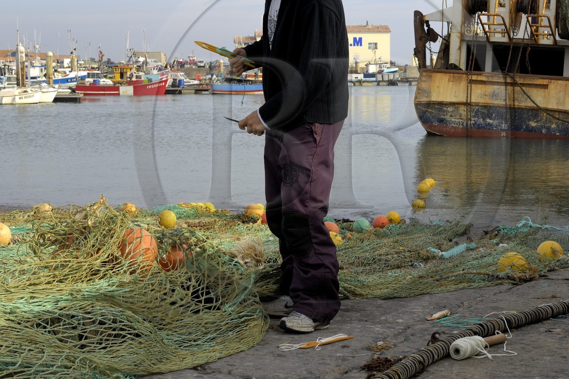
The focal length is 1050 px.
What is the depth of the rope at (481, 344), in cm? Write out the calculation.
Edge pixels: (452, 357), (515, 352)
Actual size ≈ 23.5 cm
Size in the image = √((515 − 452)² + (357 − 352)²) = 63 px
Depth = focal length × actual size ÷ size in the image = 1050 × 23.5 ÷ 63 = 391.7 cm
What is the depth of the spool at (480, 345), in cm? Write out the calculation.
Edge pixels: (449, 351), (506, 338)
Actual size ≈ 22.0 cm
Size in the image = √((506 − 449)² + (351 − 338)²) = 58 px
Depth = focal length × actual size ÷ size in the image = 1050 × 22.0 ÷ 58 = 398.3 cm
